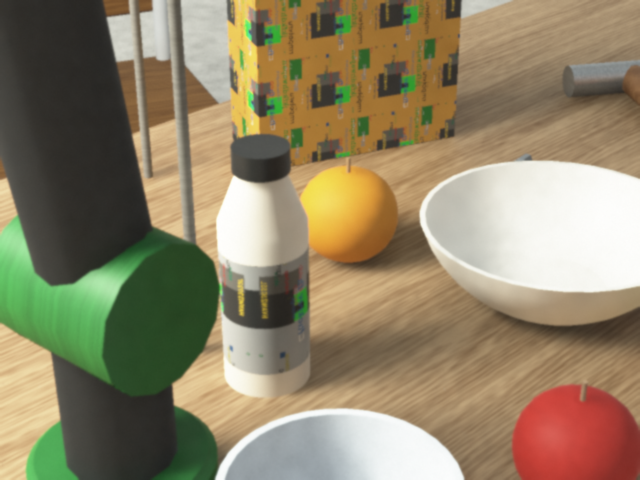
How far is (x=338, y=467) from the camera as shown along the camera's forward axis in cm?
47.4

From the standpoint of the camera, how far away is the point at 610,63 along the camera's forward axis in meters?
0.996

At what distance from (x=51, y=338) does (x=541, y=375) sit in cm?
29.0

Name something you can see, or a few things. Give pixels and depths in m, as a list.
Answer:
- bottle (264, 271): 0.599 m

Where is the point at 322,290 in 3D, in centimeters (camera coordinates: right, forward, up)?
(0.2, 73.3, -3.1)

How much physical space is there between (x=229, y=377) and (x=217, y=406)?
2.0cm

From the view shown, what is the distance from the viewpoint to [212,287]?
1.647 ft

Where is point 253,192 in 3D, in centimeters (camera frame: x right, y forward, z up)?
(-3.3, 58.8, 2.3)

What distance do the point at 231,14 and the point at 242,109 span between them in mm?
70

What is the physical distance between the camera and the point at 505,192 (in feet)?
2.540

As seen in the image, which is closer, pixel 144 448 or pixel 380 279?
pixel 144 448

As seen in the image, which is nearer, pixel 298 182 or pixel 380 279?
pixel 380 279

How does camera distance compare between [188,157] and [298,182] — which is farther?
[298,182]

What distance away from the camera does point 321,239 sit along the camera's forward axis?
0.737 m

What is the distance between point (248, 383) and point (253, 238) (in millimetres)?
89

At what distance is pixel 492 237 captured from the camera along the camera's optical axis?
0.764m

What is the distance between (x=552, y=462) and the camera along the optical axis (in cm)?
53.2

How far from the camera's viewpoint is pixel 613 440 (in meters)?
0.531
